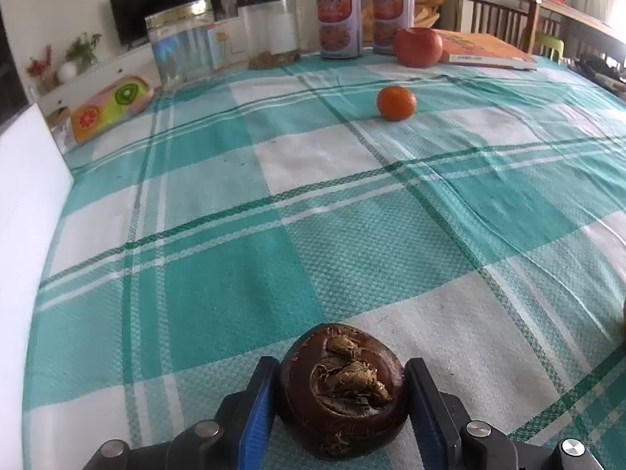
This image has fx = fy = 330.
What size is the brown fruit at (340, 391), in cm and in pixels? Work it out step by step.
Real size ≈ 4.3 cm
Endpoints: (287, 426), (395, 356)
Size in pixels = √((395 − 287)² + (426 − 356)²) = 129 px
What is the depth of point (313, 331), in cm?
11.4
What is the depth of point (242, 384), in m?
0.13
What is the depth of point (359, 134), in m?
0.24
